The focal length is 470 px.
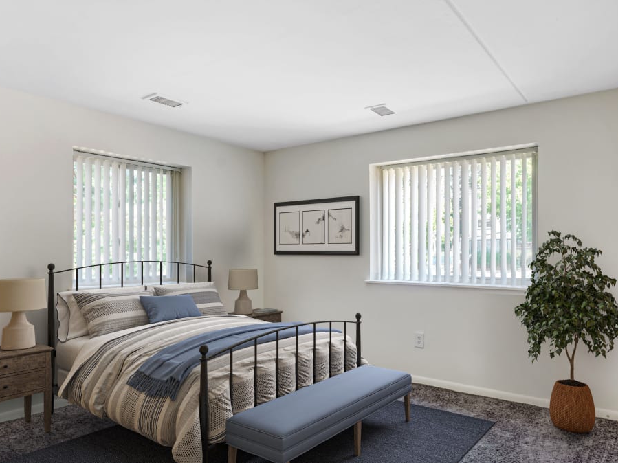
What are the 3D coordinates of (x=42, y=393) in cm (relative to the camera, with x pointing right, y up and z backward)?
(-200, -122, -351)

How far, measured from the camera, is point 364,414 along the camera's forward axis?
2.75 meters

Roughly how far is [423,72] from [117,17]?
6.26 ft

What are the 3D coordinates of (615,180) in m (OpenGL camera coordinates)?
(2.25, 0.38, -3.50)

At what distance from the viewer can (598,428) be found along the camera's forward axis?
10.7ft

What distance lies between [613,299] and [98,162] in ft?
13.6

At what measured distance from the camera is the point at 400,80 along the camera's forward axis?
331 cm

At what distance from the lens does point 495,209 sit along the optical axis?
13.7 feet

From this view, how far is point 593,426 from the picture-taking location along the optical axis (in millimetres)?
3289

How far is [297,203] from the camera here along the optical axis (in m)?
5.30

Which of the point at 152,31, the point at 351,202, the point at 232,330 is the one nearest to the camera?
the point at 152,31

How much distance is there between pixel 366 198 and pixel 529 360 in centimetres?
207

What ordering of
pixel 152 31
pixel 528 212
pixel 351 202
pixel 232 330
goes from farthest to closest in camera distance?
pixel 351 202, pixel 528 212, pixel 232 330, pixel 152 31

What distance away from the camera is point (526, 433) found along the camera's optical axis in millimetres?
3196

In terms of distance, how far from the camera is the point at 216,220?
197 inches

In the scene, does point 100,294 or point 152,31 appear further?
point 100,294

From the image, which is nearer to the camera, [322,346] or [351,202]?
[322,346]

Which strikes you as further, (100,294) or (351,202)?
(351,202)

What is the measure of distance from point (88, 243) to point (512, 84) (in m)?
3.60

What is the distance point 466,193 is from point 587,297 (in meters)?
1.49

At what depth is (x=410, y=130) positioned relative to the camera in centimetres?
453

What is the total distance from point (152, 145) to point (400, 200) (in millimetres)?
2459

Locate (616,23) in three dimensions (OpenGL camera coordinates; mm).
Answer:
(1590, 1080, -2469)
